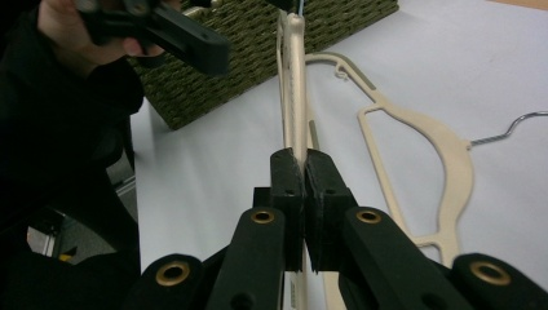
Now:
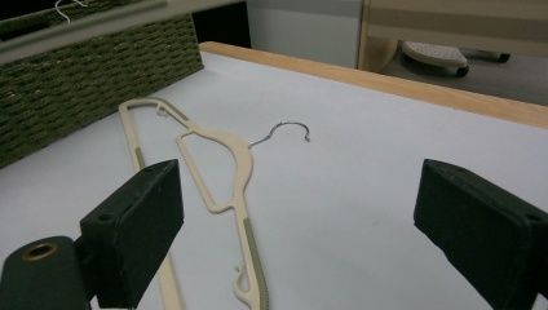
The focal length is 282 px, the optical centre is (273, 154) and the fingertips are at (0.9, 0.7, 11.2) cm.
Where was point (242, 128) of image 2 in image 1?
[457, 113]
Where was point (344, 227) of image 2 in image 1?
out of view
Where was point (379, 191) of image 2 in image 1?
out of view
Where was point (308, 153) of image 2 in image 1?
out of view
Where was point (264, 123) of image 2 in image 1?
[496, 108]
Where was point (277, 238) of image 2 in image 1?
out of view
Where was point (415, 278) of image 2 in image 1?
out of view
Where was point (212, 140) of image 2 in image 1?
[408, 125]
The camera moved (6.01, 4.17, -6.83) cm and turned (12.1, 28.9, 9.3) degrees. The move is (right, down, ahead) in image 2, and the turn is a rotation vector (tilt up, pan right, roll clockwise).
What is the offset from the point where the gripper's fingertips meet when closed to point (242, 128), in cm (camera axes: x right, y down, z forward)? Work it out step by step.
Same point in image 1: (457, 113)
Lens distortion: small
Corrected for the turn = (457, 113) rotated by (-12.1, -28.9, -9.3) degrees = (290, 162)
Parallax in x = 290 − 242 = 48 px
Pixels from centre = 290 − 273 = 17 px
Depth = (focal length × move right − pixels from centre × move ahead) ÷ parallax = (282 × 6.01 − 17 × (-6.83)) ÷ 48 = (1694.82 − (-116.11)) ÷ 48 = 1810.93 ÷ 48 = 37.7 cm
Right of the camera = (x − centre x) × depth ÷ focal length = (242 − 273) × 37.7 ÷ 282 = -4.1 cm
Down from the camera = (y − centre y) × depth ÷ focal length = (128 − 154) × 37.7 ÷ 282 = -3.5 cm
Offset = (right, down, depth) − fingertips = (-4.1, -3.5, 37.7) − (0.9, 0.7, 11.2) = (-5.0, -4.2, 26.5) cm
If I closed now, would that point be between the fingertips? no
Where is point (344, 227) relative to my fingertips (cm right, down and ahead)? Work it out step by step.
Same point in image 1: out of view, so can't triangulate
Depth by eye ≈ 24.2 cm
Right of the camera = (x − centre x) × depth ÷ focal length = (344 − 273) × 24.2 ÷ 282 = 6.1 cm
Down from the camera = (y − centre y) × depth ÷ focal length = (227 − 154) × 24.2 ÷ 282 = 6.3 cm
Offset = (right, down, depth) − fingertips = (6.1, 6.3, 24.2) − (0.9, 0.7, 11.2) = (5.2, 5.6, 13.0) cm
If I closed now, would that point be between the fingertips? no
